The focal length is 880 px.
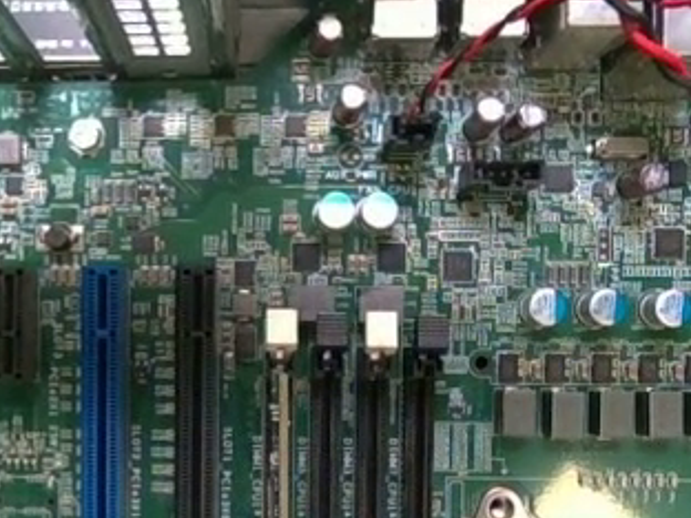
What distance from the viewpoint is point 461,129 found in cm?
20.3

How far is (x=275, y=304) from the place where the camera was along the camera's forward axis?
196mm

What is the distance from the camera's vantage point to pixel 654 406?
19.7 centimetres

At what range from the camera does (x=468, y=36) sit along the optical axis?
0.626 feet

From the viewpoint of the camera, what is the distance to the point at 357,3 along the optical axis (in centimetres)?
19.9

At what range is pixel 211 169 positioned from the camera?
0.197m

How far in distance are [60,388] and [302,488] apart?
0.193ft

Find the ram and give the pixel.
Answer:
(282, 516)

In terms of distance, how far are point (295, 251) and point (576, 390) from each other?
6.9cm

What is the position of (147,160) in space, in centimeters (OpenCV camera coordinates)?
(-4.5, -2.2, 19.6)

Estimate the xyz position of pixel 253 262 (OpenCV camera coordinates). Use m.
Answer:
(-0.021, 0.001, 0.196)

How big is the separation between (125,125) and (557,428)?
0.382ft

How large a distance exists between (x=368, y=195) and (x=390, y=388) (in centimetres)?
4.2

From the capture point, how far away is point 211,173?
197mm

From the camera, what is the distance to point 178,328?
0.190m
